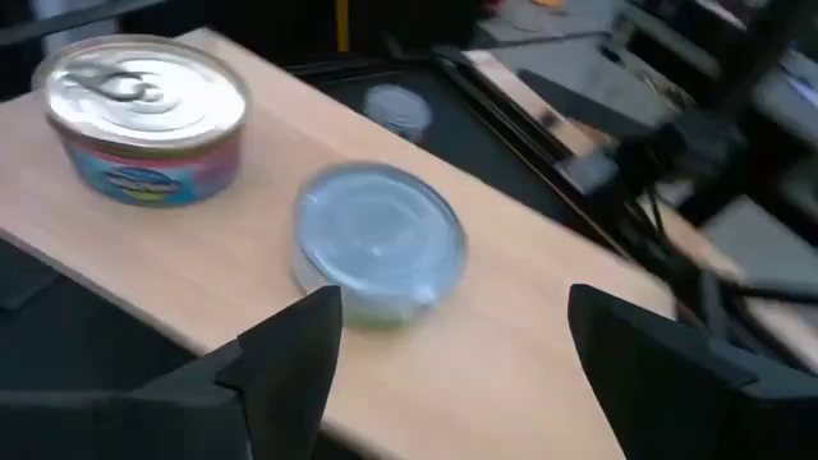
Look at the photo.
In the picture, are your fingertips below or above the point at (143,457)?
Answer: The fingertips appear above the point at (143,457) in the picture.
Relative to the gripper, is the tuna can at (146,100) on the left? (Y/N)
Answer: Y
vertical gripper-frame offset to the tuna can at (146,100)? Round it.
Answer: It's 5 cm up.
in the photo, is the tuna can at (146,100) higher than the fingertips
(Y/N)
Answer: Y.
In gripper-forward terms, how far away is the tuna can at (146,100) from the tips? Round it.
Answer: 11 cm.
